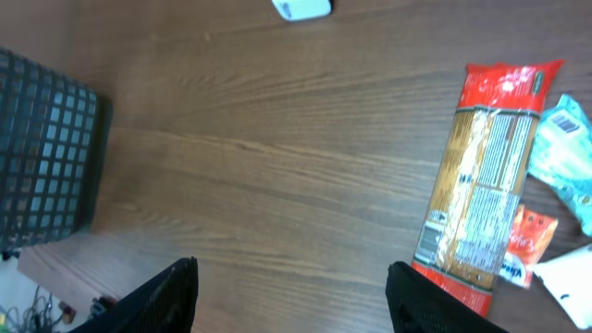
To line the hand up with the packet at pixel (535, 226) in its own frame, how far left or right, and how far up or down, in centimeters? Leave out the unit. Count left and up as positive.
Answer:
-23.6, -10.4
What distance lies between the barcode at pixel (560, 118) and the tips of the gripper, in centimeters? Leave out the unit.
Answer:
35.3
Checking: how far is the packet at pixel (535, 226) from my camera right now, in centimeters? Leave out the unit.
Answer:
29.1
